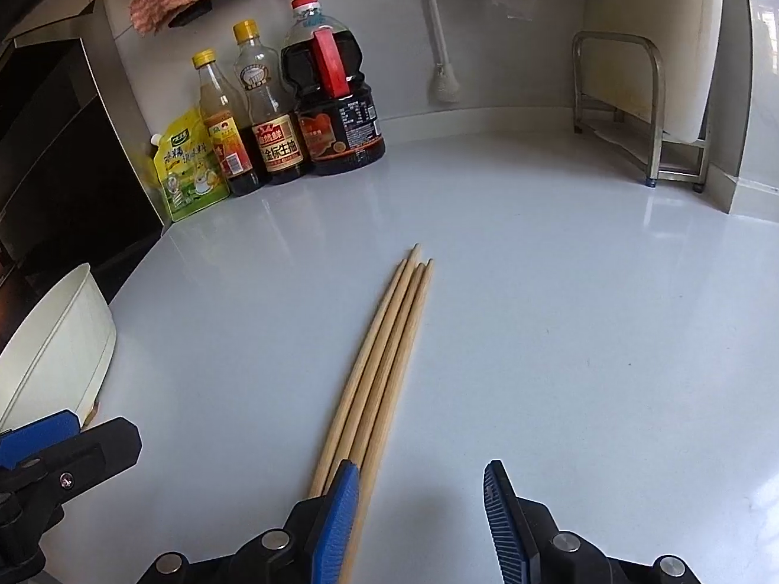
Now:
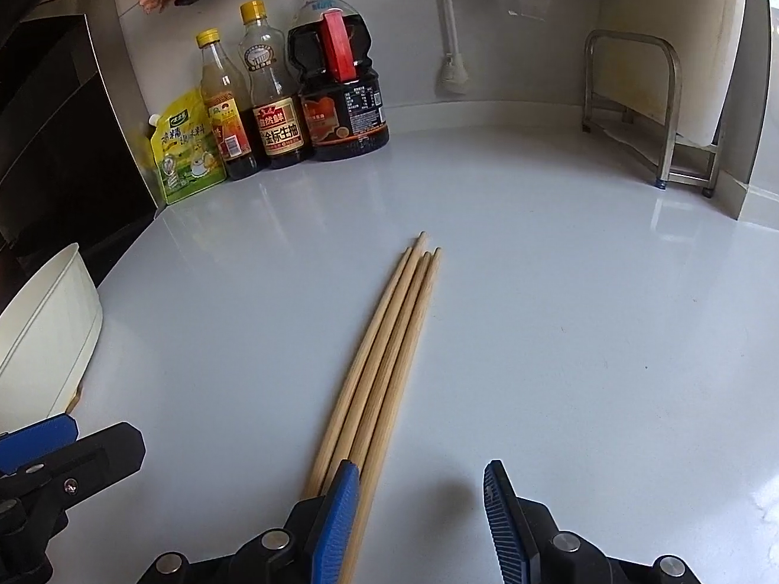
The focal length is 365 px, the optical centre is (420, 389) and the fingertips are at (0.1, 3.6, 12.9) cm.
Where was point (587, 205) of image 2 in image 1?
[576, 208]
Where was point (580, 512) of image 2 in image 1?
[575, 512]
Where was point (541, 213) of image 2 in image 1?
[531, 218]
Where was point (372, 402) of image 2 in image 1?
[369, 406]
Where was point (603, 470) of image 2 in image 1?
[594, 470]
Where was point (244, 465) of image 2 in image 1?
[251, 468]
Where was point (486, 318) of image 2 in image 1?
[476, 323]
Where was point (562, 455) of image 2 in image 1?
[552, 455]
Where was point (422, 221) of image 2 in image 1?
[417, 230]
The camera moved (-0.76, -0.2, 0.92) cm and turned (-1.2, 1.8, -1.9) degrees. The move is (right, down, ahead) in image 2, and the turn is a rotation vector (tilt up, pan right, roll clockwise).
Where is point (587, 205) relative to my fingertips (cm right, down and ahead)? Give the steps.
Match in image 1: (576, 208)
Lens distortion: too large to triangulate
Depth: about 24.8 cm
Right of the camera: about 13.6 cm
Down from the camera: about -15.1 cm
Offset = (right, down, depth) - fingertips = (13.6, -15.1, 24.8) - (0.1, 3.6, 12.9) = (13.5, -18.7, 11.9) cm
Between the fingers? no
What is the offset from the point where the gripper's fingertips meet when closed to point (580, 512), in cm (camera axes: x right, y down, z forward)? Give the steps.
Match in image 1: (575, 512)
Lens distortion: too large to triangulate
Depth: about 12.1 cm
Right of the camera: about 5.9 cm
Down from the camera: about 4.6 cm
Offset = (right, down, depth) - fingertips = (5.9, 4.6, 12.1) - (0.1, 3.6, 12.9) = (5.8, 1.0, -0.8) cm
Between the fingers? no
